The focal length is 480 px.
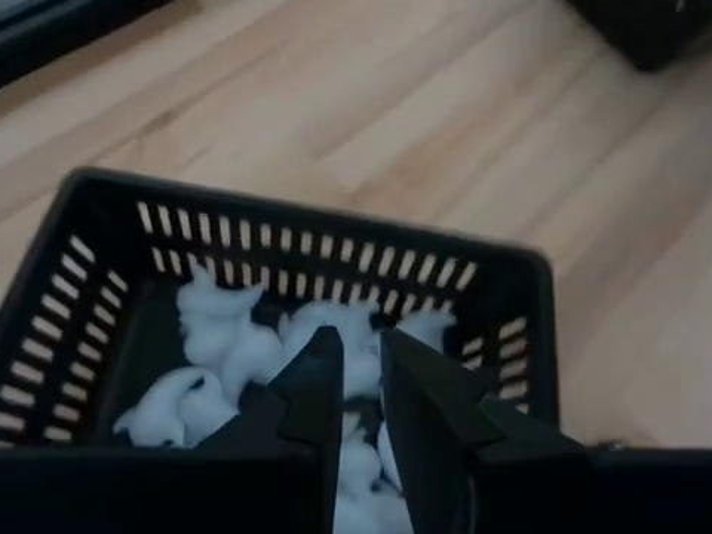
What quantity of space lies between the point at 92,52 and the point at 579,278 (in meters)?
0.260

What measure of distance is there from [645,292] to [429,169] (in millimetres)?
110

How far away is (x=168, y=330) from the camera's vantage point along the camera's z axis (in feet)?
0.576

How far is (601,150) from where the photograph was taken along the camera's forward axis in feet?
0.824

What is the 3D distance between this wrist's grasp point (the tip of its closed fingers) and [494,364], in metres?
0.071

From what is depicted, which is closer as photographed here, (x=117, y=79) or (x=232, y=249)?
(x=232, y=249)

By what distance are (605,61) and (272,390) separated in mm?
293

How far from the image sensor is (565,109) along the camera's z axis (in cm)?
26.1

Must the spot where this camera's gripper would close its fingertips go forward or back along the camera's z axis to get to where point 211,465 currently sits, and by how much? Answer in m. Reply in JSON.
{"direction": "back", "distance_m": 0.076}

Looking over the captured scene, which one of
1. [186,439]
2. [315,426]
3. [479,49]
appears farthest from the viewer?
[479,49]

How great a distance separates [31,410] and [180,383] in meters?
0.044

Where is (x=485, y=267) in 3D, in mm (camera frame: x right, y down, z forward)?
(42, 0, 159)

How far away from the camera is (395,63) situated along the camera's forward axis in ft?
0.853

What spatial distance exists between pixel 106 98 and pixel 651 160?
0.274 meters

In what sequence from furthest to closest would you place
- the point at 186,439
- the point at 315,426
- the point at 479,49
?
the point at 479,49 → the point at 186,439 → the point at 315,426

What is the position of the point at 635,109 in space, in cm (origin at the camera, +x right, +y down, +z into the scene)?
(15.1, -8.6, 26.8)

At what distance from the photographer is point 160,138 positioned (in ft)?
0.719

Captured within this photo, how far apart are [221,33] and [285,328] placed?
172 millimetres

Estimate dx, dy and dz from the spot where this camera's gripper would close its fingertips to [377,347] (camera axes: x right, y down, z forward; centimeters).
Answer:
(0.4, 1.0, 6.8)

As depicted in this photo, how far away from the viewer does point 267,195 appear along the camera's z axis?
0.213m

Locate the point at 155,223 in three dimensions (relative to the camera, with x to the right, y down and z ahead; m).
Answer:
(-0.068, -0.015, 0.159)

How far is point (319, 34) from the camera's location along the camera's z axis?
0.262 metres

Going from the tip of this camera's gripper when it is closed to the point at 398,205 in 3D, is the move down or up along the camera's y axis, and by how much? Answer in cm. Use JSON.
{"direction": "up", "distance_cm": 4.8}

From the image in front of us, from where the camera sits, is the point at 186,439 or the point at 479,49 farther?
the point at 479,49

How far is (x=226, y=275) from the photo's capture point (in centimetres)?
17.9

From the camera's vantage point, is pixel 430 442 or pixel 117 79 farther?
pixel 117 79

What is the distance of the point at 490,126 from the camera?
248mm
